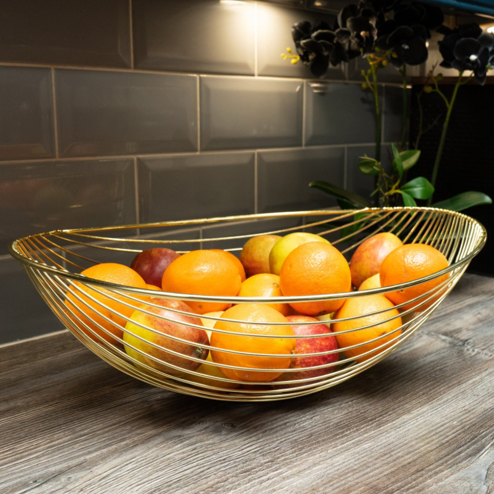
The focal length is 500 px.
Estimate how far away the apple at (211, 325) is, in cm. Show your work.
Opposite edges: (223, 311), (209, 342)
Physical size ≈ 3.7 cm
Apparent size = √((223 − 209)² + (342 − 311)²) = 34 px
Distance = focal length × physical size ÷ apparent size = 500 × 3.7 ÷ 34 = 54.4 cm
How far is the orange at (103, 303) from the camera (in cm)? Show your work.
Opposite edges: (126, 266), (89, 337)
Physical size ≈ 8.5 cm
Apparent size = √((126 − 89)² + (337 − 266)²) = 80 px
Distance = focal length × physical size ÷ apparent size = 500 × 8.5 ÷ 80 = 53.1 cm
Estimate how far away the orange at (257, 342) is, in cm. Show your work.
Opposite edges: (209, 342), (295, 342)
Physical size ≈ 8.3 cm
Apparent size = 295 − 209 = 86 px
Distance = focal length × physical size ÷ apparent size = 500 × 8.3 ÷ 86 = 48.3 cm
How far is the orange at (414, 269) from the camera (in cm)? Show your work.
Opposite edges: (379, 274), (449, 274)
Physical size ≈ 8.2 cm
Apparent size = 449 − 379 = 70 px
Distance = focal length × physical size ÷ apparent size = 500 × 8.2 ÷ 70 = 58.6 cm
